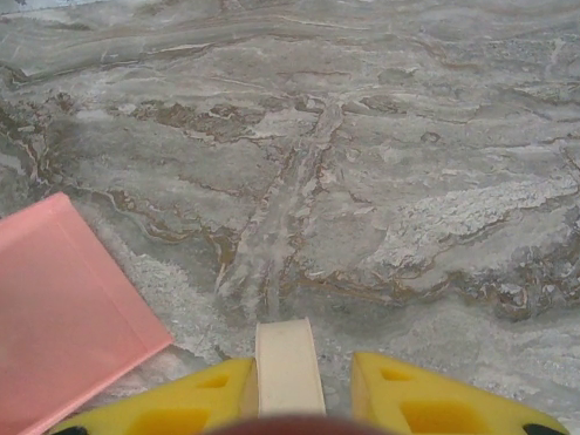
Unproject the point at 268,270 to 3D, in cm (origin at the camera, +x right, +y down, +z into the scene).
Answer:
(-1.4, 3.5, 30.5)

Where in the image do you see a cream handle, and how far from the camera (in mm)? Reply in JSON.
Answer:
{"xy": [288, 361], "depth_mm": 100}

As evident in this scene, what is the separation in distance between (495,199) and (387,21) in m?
0.23

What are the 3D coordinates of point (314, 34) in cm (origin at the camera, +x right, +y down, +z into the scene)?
(2.4, -18.0, 44.4)

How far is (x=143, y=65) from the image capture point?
1.476 feet

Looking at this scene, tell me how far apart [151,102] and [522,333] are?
13.68 inches

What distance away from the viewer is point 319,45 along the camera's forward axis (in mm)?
434

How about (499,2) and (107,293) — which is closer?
(107,293)

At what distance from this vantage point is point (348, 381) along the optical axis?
25.9cm

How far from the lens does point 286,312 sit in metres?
0.29

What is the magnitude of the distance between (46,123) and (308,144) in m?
0.24

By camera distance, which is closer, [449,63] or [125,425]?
[125,425]

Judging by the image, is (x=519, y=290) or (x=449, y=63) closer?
(x=519, y=290)

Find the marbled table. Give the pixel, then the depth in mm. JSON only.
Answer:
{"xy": [391, 156], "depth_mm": 346}

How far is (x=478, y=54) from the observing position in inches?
15.76

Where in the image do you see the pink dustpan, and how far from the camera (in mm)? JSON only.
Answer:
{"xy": [28, 320], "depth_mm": 303}

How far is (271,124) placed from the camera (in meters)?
0.38

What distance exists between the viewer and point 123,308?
0.30m

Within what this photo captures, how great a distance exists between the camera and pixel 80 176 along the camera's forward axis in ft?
1.23

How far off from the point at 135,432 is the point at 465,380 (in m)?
0.23
